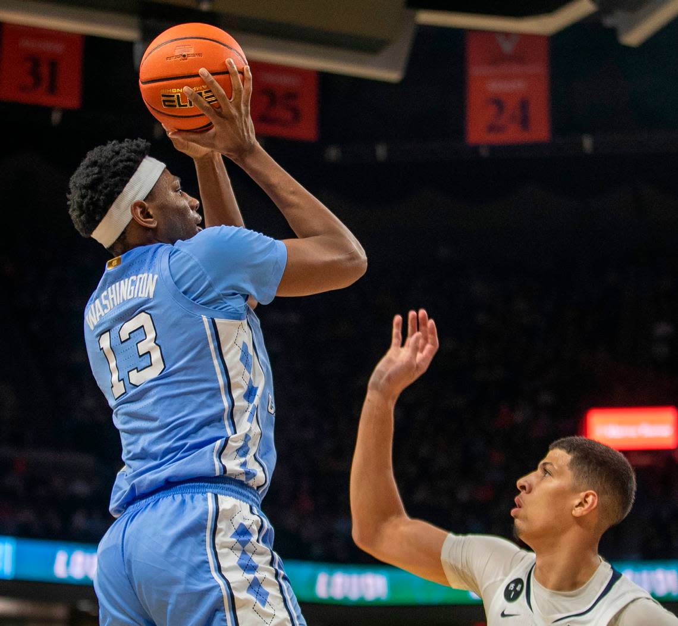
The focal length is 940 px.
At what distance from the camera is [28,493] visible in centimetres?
1103

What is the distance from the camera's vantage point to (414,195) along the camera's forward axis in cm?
1405

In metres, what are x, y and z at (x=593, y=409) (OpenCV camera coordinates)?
(3.39, 1.28, 12.59)

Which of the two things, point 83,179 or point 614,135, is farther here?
point 614,135

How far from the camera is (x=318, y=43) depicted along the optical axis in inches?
292

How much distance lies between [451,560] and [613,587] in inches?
20.8

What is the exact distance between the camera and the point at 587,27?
39.1 ft

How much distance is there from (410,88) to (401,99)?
0.18 m

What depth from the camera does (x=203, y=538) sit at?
223cm

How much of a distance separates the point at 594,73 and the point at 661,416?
464cm

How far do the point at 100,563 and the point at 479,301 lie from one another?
46.7 ft

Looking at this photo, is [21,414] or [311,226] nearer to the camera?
[311,226]

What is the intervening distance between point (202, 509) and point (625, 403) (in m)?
12.5

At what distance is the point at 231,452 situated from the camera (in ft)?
7.64

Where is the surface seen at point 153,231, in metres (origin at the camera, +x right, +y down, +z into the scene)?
(-0.52, -0.23, 2.64)

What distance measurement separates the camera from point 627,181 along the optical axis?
13.9 m

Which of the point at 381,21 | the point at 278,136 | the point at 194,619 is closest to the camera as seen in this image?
the point at 194,619

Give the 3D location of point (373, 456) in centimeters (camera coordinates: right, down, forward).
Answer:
(11, 47, 309)

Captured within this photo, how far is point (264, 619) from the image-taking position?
2.18m

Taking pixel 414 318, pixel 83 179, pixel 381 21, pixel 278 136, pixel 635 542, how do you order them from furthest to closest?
1. pixel 635 542
2. pixel 278 136
3. pixel 381 21
4. pixel 414 318
5. pixel 83 179

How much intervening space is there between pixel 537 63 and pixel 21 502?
740 cm

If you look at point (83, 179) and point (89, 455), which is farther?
point (89, 455)

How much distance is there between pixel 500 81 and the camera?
8391mm
